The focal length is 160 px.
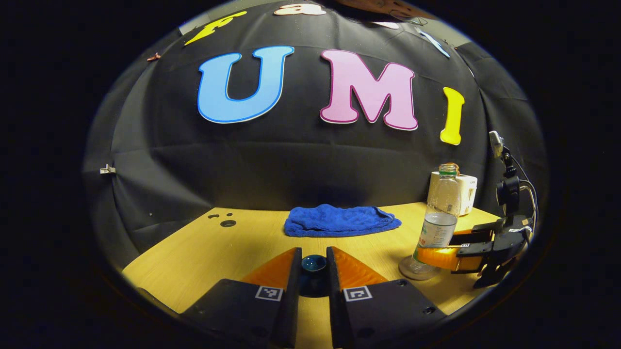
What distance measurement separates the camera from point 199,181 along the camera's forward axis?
469mm

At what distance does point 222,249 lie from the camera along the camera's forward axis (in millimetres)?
289

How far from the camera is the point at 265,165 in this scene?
1.507 ft

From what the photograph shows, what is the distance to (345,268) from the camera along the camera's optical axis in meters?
0.096

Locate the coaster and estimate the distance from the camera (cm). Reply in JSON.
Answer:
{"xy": [418, 267], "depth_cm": 16.8}

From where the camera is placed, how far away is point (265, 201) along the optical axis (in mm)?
532

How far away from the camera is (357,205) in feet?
1.747

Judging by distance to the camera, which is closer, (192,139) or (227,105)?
(227,105)

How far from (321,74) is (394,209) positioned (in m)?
0.580

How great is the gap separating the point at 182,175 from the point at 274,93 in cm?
47.7

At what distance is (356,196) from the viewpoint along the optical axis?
0.516 meters

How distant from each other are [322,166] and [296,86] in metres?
0.286

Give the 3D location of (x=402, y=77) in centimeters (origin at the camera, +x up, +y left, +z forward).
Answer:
(39.3, -32.1, 35.4)

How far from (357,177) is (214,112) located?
505mm

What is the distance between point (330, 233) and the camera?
0.381 metres

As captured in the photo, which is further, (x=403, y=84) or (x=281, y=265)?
(x=403, y=84)

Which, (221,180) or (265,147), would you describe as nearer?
(265,147)

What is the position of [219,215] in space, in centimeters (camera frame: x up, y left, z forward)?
(-16.8, 34.4, 49.1)

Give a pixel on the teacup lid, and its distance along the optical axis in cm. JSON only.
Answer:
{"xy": [313, 263], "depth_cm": 11.4}
